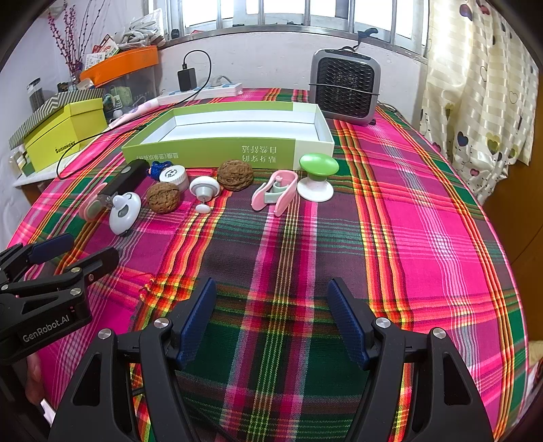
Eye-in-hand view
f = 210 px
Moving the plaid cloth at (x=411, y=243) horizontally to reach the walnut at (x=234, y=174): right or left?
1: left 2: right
1
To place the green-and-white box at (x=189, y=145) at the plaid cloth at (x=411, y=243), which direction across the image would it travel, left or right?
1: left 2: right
2
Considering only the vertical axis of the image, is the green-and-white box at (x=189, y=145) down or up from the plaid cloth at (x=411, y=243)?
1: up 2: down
1
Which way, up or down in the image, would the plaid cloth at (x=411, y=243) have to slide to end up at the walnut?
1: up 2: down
1
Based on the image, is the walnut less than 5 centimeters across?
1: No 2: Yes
2
